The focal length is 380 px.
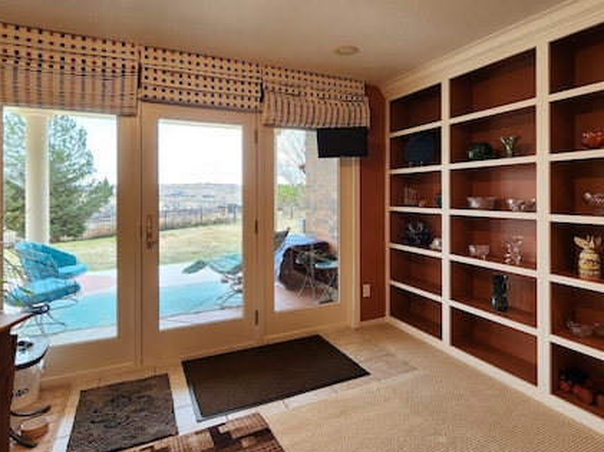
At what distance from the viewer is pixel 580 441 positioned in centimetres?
193

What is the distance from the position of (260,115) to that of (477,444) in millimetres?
2722

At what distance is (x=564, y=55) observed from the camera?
2.13 m

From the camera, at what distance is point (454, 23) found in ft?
7.27

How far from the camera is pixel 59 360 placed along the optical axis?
2930 mm

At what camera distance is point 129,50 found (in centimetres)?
278

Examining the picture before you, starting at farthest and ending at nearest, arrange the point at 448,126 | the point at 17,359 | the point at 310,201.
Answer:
the point at 310,201, the point at 448,126, the point at 17,359

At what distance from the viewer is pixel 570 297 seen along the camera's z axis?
2.27m

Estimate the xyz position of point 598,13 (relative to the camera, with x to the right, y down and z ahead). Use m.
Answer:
(1.61, -1.15, 1.79)

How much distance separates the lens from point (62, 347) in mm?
2936

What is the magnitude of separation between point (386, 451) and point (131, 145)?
258 cm

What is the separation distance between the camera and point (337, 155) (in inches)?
135

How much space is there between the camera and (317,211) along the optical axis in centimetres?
365

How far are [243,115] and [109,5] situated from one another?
120 cm

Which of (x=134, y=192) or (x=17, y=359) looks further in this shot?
(x=134, y=192)

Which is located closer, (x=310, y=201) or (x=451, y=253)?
(x=451, y=253)

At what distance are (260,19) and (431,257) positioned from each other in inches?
98.9

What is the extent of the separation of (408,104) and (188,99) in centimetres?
210

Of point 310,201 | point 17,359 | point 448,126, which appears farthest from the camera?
point 310,201

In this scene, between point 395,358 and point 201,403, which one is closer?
point 201,403

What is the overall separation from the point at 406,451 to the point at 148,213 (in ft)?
7.66

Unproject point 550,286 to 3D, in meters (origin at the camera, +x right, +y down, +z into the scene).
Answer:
(1.51, 0.36, 2.17)

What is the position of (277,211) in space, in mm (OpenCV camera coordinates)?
(-187, -140, 3421)
